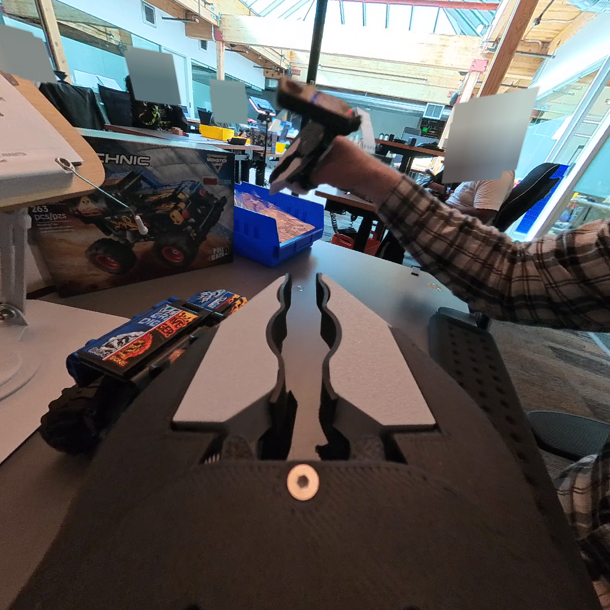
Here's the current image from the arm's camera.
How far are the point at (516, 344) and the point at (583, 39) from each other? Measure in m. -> about 5.04 m
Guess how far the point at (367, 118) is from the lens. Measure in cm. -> about 200 cm
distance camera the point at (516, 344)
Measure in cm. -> about 179 cm
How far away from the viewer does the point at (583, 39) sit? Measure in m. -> about 3.61 m
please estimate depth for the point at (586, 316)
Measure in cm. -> about 33 cm
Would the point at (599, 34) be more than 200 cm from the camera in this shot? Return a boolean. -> true
